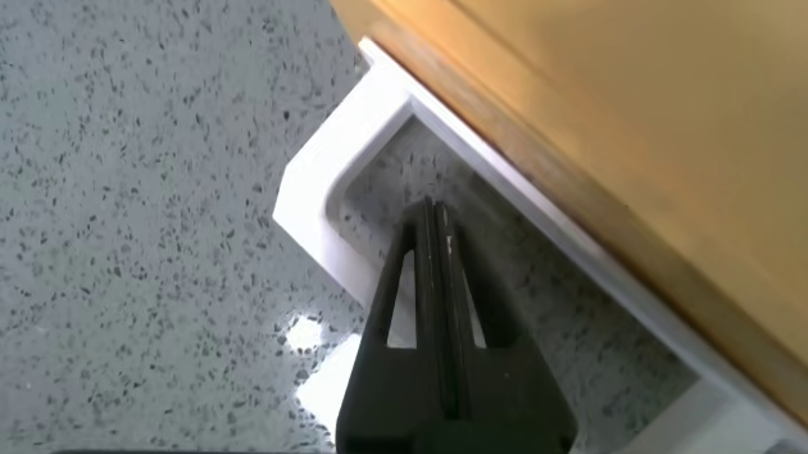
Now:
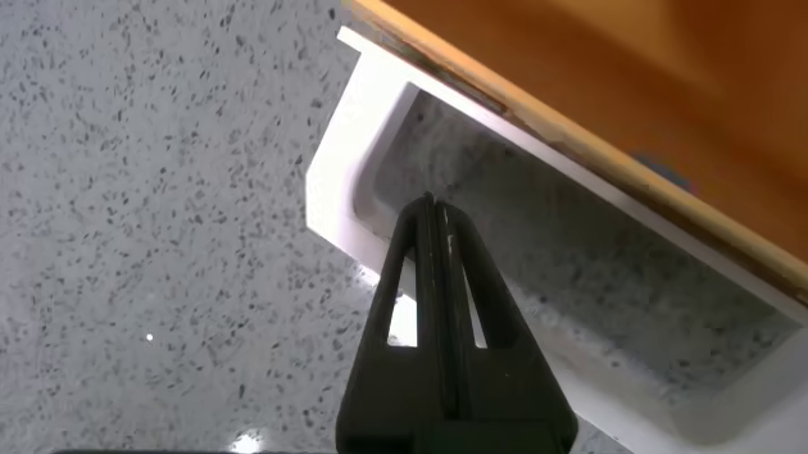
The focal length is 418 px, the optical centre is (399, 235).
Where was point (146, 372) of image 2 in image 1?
[12, 425]
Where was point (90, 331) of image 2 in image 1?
out of view
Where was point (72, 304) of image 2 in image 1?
out of view
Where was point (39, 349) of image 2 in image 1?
out of view
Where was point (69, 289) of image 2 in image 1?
out of view
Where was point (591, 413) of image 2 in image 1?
out of view
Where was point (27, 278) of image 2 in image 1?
out of view
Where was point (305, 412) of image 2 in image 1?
out of view
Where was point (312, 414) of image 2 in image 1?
out of view
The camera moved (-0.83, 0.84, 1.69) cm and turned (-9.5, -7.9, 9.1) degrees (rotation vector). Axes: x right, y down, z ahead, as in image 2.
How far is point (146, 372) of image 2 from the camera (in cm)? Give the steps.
Same point in image 1: (12, 425)
Lens distortion: small
Without the rotation = (12, 425) rotated by (9.5, 7.9, -9.1) degrees = (150, 377)
Shift in y = 377 - 372 = 5 px, too small to triangulate
Depth: about 20.2 cm
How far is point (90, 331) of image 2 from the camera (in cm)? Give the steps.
Same point in image 1: out of view, so can't triangulate
Depth: about 20.6 cm
